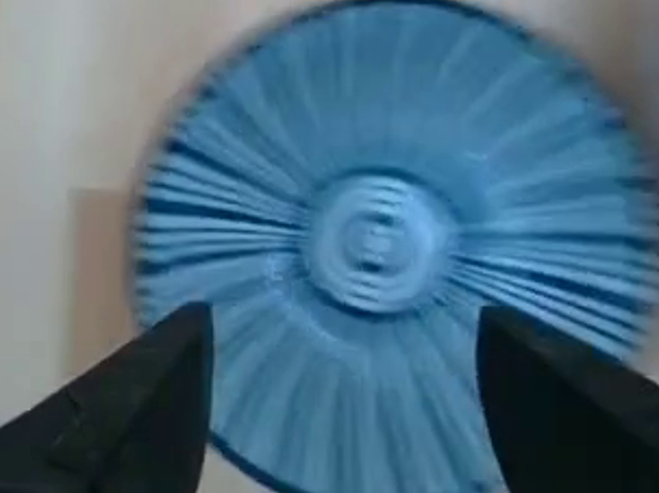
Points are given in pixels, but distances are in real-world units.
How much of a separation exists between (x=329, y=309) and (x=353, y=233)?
0.024m

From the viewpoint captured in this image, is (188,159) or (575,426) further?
(188,159)

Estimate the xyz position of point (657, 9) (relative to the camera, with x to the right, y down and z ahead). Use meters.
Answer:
(0.099, -0.072, 0.217)

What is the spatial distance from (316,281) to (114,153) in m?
0.073

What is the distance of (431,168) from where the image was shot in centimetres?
21.1

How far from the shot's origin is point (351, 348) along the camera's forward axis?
8.39 inches

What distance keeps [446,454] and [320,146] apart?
100mm

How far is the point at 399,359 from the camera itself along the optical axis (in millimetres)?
214

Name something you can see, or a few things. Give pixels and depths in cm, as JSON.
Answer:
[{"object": "blue-and-white striped bowl", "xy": [401, 250], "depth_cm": 21.3}]

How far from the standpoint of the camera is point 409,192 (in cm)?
21.1

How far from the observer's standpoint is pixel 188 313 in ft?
0.331

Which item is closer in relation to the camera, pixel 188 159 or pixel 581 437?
pixel 581 437

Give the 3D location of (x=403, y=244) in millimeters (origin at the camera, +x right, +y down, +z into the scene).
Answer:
(22, -1, 213)

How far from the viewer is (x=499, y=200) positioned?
8.34 inches

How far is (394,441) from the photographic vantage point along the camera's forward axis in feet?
0.706

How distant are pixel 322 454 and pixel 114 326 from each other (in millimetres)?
74

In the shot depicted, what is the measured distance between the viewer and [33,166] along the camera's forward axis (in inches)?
8.21
